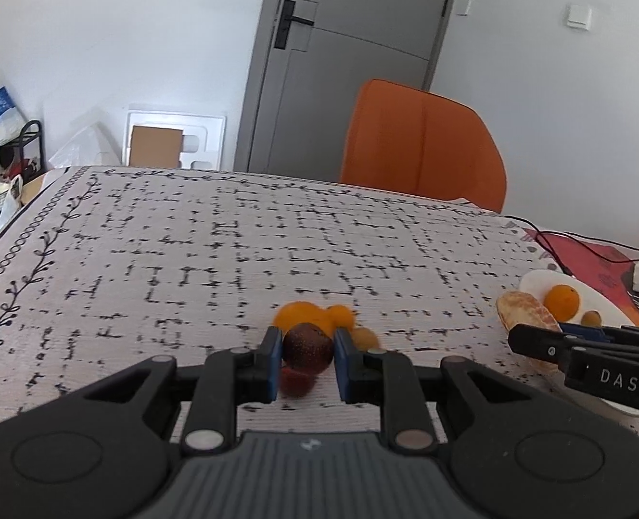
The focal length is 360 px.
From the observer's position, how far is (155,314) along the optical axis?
220 mm

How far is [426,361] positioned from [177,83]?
1568 mm

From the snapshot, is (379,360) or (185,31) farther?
(185,31)

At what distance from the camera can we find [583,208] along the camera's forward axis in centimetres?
83.7

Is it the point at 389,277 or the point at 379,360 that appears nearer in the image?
the point at 379,360

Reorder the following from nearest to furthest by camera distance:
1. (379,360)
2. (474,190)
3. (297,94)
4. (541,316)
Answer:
(379,360) < (541,316) < (474,190) < (297,94)

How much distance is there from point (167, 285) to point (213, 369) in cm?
17.9

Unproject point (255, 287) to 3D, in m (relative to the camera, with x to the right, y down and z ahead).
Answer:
(-0.049, 0.022, 0.268)

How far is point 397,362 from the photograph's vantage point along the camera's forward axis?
0.097m

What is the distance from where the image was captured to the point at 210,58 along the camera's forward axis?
4.379 ft

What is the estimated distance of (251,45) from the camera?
4.413ft

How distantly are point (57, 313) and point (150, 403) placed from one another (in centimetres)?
18.5

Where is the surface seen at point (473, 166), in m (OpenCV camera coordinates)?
(0.390, -0.232, 0.823)

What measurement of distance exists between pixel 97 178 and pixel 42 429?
0.399m

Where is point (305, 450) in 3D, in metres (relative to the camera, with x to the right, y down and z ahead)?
(-0.002, 0.034, 0.057)

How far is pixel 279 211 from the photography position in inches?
15.20

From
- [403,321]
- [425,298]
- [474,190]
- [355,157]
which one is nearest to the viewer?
[403,321]

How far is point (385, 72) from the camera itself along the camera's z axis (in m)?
1.528

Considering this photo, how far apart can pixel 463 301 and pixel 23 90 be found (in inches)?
76.36

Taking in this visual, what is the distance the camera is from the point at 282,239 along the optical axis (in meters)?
0.338

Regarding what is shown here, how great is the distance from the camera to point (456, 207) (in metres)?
0.548

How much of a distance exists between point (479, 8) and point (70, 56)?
73.37 inches

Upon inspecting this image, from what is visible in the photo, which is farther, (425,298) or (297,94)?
(297,94)
